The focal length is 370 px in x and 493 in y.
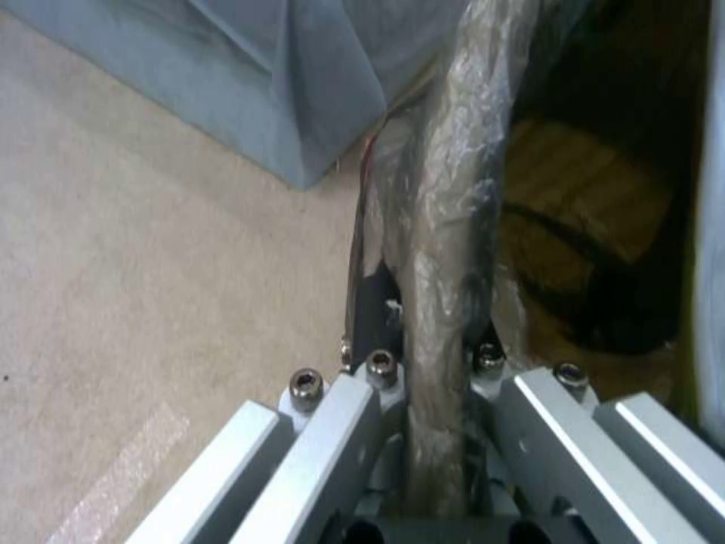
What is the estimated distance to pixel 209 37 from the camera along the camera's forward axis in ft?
1.845

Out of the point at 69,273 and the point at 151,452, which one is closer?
the point at 151,452

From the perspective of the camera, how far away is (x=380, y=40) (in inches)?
22.18

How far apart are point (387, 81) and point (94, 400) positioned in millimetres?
544

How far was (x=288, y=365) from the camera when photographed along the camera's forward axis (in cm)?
47.7

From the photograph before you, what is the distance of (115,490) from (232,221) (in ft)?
1.069

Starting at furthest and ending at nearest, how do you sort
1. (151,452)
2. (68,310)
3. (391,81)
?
(391,81), (68,310), (151,452)

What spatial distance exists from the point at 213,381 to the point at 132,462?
0.104 metres

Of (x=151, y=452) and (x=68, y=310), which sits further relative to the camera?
(x=68, y=310)

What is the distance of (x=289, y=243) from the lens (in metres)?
0.588

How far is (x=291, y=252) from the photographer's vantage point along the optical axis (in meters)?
0.576

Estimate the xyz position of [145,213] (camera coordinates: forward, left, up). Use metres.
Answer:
(0.617, 0.363, 0.083)

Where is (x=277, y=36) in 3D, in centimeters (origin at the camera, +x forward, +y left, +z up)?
(46.8, 10.8, 23.1)

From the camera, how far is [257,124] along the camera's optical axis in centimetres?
61.2

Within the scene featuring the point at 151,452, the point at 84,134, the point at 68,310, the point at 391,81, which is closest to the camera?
the point at 151,452

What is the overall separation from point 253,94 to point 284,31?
14.2 centimetres

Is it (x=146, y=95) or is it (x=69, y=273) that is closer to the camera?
(x=69, y=273)

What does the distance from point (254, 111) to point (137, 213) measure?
0.777 ft

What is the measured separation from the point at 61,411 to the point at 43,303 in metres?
0.153

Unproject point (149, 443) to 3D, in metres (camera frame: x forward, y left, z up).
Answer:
(0.422, 0.243, -0.140)

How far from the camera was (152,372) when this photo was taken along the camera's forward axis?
0.468m

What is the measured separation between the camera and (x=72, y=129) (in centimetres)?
74.0

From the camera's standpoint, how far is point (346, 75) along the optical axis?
1.619 feet
